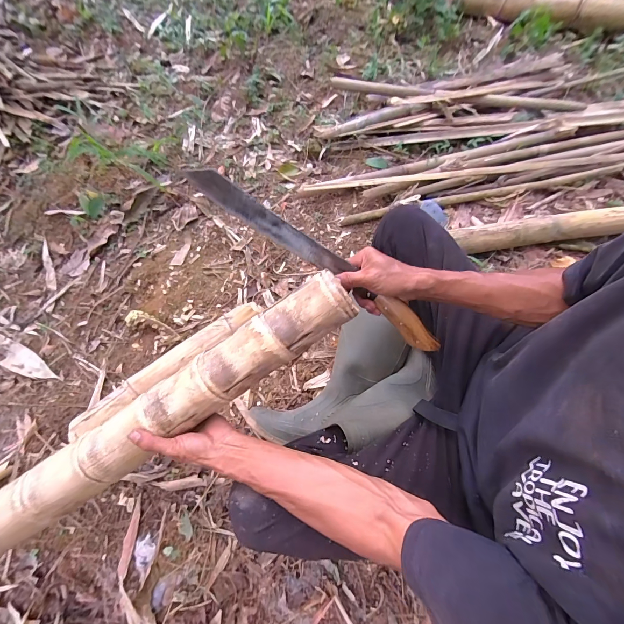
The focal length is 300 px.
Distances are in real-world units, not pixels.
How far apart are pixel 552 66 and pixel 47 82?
1929 mm

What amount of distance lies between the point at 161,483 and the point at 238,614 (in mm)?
280

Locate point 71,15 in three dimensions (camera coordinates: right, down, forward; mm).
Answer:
(-1257, -1552, 1586)

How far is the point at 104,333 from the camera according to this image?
30.52 inches

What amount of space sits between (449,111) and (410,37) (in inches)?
23.36

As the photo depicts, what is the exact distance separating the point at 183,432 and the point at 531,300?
48.7cm

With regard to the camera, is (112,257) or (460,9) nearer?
(112,257)

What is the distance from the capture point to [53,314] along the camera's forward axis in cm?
81.8

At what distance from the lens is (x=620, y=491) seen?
0.165 meters

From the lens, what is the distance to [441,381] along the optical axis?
493 millimetres

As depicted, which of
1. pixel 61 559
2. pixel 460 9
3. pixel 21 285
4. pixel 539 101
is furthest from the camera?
pixel 460 9

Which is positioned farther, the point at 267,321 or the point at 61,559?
the point at 61,559

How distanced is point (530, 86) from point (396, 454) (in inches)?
48.68

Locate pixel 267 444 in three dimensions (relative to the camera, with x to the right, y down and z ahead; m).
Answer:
(-0.060, 0.176, 0.404)

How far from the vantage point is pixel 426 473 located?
0.412m

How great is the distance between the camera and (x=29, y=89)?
3.969 feet

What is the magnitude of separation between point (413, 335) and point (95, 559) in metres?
0.766

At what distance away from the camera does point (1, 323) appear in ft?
2.665

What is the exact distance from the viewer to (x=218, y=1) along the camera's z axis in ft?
5.152

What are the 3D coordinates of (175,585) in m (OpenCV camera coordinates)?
(-0.255, 0.510, 0.565)

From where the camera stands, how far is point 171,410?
1.302 feet

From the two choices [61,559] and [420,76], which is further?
[420,76]

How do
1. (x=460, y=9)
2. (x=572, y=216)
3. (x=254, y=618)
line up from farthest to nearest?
(x=460, y=9) > (x=572, y=216) > (x=254, y=618)
